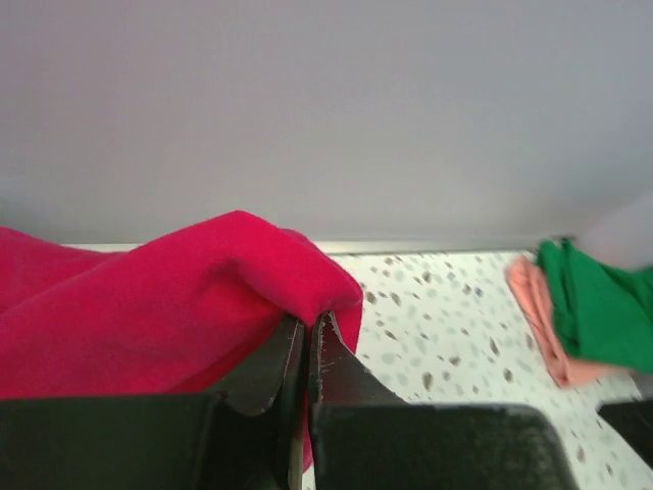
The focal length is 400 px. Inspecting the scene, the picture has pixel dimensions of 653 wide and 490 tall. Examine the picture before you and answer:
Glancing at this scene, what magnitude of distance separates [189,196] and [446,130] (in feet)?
1.01

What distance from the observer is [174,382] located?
14.4cm

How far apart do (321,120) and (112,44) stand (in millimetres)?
190

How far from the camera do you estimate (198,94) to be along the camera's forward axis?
348 millimetres

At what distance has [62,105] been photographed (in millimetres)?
332

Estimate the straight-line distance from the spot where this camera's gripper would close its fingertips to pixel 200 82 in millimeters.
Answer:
273

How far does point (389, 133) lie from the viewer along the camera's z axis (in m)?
0.44

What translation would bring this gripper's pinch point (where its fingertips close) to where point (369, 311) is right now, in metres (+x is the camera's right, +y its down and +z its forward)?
(0.061, 0.067, 0.426)

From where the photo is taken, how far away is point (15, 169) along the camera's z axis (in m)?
0.38

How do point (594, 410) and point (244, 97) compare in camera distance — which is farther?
point (594, 410)

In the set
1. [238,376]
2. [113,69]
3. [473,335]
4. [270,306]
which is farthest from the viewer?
[473,335]

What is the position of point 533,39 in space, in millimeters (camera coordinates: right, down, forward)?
(185, -193, 364)

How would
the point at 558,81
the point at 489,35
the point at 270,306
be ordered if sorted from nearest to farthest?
1. the point at 270,306
2. the point at 489,35
3. the point at 558,81

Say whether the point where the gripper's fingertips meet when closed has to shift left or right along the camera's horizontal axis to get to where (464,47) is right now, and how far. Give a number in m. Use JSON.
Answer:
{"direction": "right", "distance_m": 0.127}

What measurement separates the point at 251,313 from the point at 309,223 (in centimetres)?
43.7

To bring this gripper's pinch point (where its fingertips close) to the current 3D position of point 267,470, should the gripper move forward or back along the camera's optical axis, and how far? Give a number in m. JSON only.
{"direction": "back", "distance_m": 0.090}

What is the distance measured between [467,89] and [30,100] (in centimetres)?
39.6

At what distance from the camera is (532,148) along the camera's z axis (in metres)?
0.51

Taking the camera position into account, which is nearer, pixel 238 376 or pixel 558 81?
pixel 238 376

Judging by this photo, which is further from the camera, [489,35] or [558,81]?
[558,81]

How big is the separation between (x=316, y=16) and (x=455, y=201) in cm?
36.7

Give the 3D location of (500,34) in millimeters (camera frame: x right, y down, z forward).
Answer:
(150, -192, 352)

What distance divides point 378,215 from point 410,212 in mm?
51

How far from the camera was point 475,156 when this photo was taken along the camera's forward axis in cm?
50.6

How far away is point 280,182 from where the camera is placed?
1.562 ft

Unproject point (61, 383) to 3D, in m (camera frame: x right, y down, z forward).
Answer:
(-0.098, 0.049, 0.142)

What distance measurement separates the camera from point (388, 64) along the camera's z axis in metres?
0.36
